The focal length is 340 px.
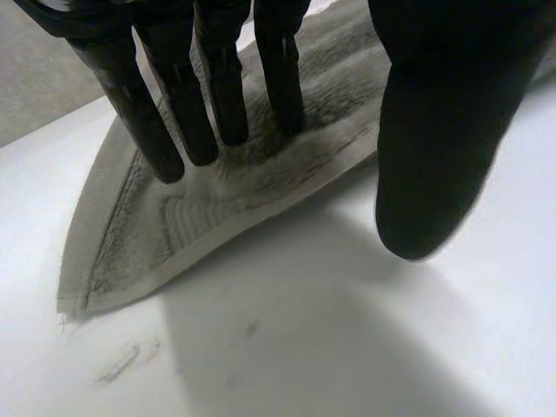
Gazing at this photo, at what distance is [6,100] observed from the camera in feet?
1.730

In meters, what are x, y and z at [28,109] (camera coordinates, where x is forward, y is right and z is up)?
(0.544, -0.403, 0.164)

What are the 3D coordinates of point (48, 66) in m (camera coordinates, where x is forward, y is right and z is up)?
(0.532, -0.363, 0.228)

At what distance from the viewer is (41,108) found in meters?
0.551

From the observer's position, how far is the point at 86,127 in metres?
0.486

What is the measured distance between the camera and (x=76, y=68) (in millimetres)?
549

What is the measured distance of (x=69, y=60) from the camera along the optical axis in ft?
1.774

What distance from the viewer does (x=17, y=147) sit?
0.516 m

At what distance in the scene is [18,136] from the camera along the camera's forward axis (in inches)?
21.77

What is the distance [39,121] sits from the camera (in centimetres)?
55.8

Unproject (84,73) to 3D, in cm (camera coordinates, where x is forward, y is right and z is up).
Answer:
(55.7, -32.0, 22.8)

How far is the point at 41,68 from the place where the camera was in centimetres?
52.9
